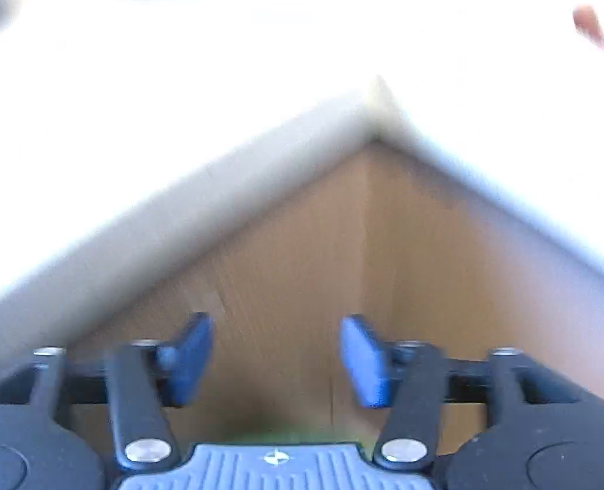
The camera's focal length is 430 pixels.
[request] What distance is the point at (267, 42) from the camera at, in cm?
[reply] 29.7 centimetres
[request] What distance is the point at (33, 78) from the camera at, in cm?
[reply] 31.1 centimetres
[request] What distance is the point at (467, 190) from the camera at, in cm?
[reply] 27.9 centimetres
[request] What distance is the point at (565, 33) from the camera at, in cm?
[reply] 20.0 centimetres
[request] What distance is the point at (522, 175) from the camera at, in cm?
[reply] 22.9 centimetres
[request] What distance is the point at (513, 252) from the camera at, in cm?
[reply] 27.9 centimetres
